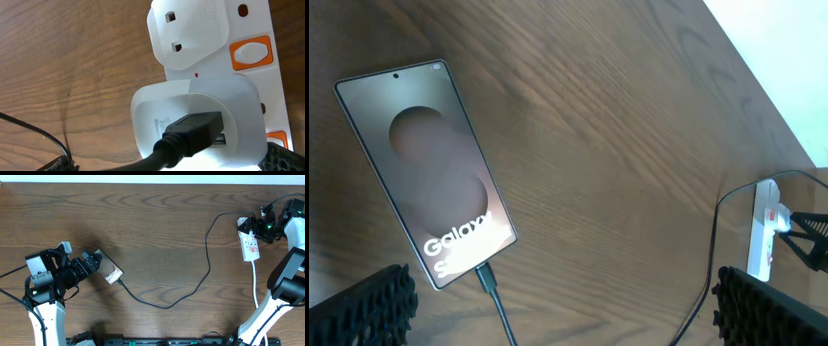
Which way and how far, horizontally and vertically, to line the fingers up with the rounded white adapter at (x=247, y=120), in millimeters? Answer: Adjust 38 mm to the right and 28 mm up.
